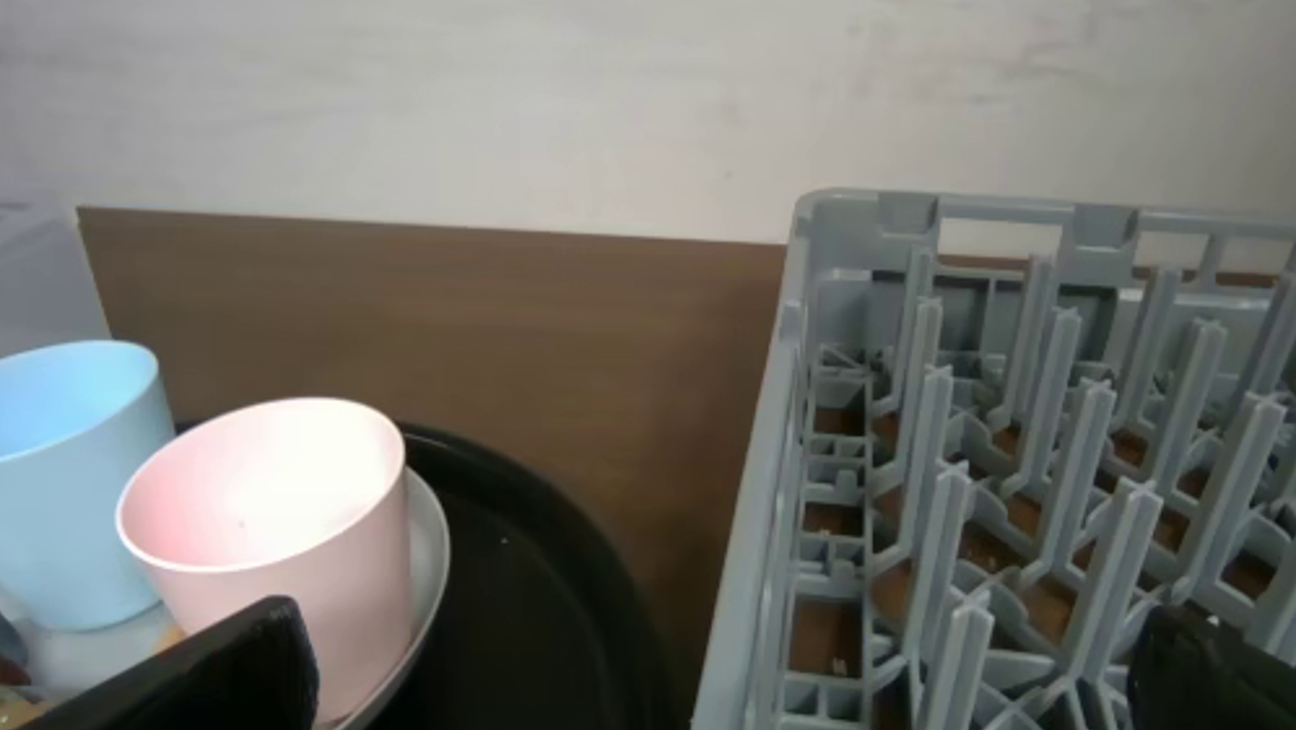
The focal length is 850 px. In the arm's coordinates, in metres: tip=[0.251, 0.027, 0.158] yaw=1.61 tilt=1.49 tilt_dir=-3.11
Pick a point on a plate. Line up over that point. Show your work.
Plate: pixel (79, 661)
Where the gripper would land: below the image
Gap right in the image ≈ -0.221 m
Gap up in the image ≈ 0.133 m
Image right, in the arm's axes = (cos(yaw), sin(yaw)) = (cos(1.61), sin(1.61)) = (-0.039, 0.999)
Image up, in the arm's axes = (-sin(yaw), cos(yaw)) = (-0.999, -0.039)
Move = gap right × image right + gap up × image up = -0.221 × (-0.039, 0.999) + 0.133 × (-0.999, -0.039) = (-0.124, -0.226) m
Target = tip + move = (0.251, 0.027) + (-0.124, -0.226) = (0.127, -0.199) m
Length of the move = √((-0.124)² + (-0.226)²) = 0.258 m
Lined up to begin with (within 0.02 m)? 0.258 ≥ 0.02, so no
